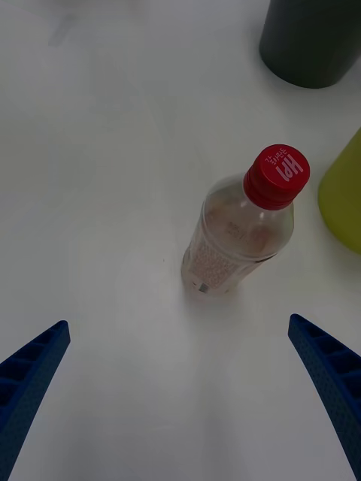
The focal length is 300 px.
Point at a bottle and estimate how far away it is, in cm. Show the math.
Position in the image: (237, 226)
Edges: (203, 204), (289, 236)
Apparent size = √((289 − 203)² + (236 − 204)²) = 92 px
Real size ≈ 6.3 cm
Distance = focal length × real size / apparent size = 300 × 6.3 / 92 = 20.5 cm
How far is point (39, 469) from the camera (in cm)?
25.2
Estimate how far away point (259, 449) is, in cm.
28.6
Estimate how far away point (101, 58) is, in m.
0.44
